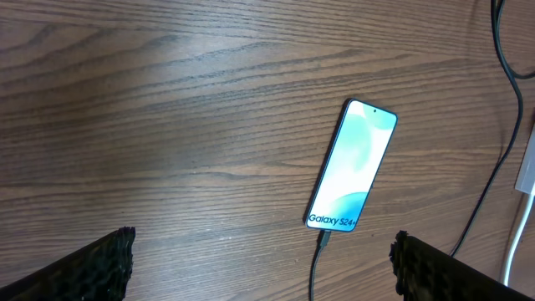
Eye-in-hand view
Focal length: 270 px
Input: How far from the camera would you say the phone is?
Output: Depth: 318 millimetres.
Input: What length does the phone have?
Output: Best guess, 155 millimetres.
